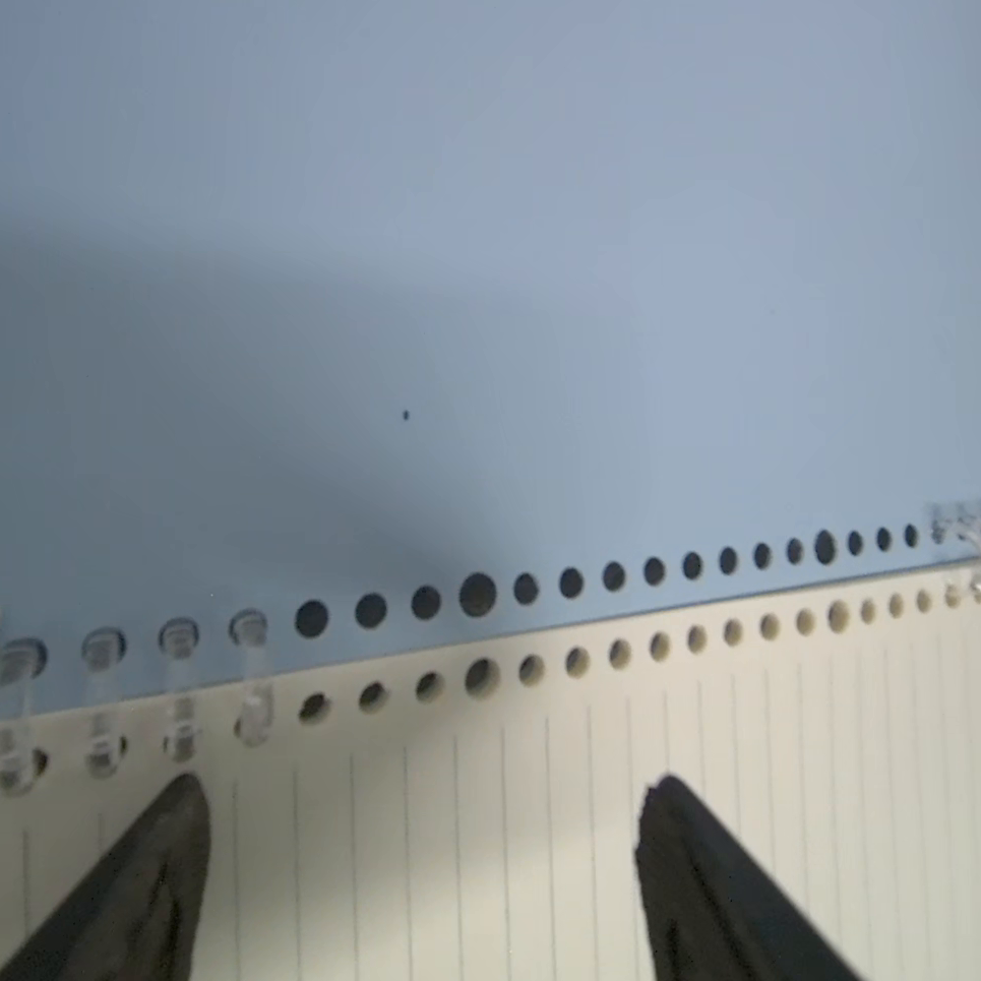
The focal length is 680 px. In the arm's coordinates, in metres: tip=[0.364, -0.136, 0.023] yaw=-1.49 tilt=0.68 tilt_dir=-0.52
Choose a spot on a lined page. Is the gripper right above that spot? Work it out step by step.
Lined page: pixel (425, 835)
Where the gripper would land: (388, 754)
Gap right in the picture ≈ 0.006 m
Gap up in the picture ≈ -0.013 m
Picture right, in the arm's axes = (cos(yaw), sin(yaw)) = (cos(-1.49), sin(-1.49)) = (0.081, -0.997)
Picture up, in the arm's axes = (-sin(yaw), cos(yaw)) = (0.997, 0.081)
Move = gap right × picture right + gap up × picture up = 0.006 × (0.081, -0.997) + (-0.013) × (0.997, 0.081) = (-0.012, -0.007) m
Target = tip + move = (0.364, -0.136) + (-0.012, -0.007) = (0.352, -0.143) m
Length of the move = √((-0.012)² + (-0.007)²) = 0.014 m
Lined up (within 0.02 m)? 0.014 < 0.02, so yes
